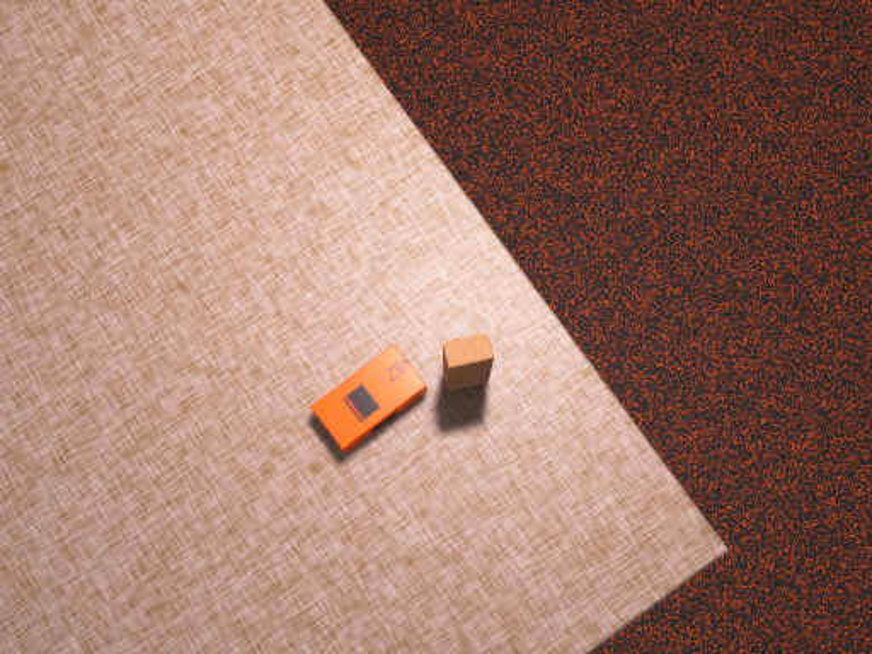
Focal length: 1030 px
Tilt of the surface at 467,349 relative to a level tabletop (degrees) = 0
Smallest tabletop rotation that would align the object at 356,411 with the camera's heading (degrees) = 54
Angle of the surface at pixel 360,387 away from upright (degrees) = 90
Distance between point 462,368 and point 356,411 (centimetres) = 9.4
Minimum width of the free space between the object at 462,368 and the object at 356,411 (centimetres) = 1.5
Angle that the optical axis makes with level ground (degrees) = 76
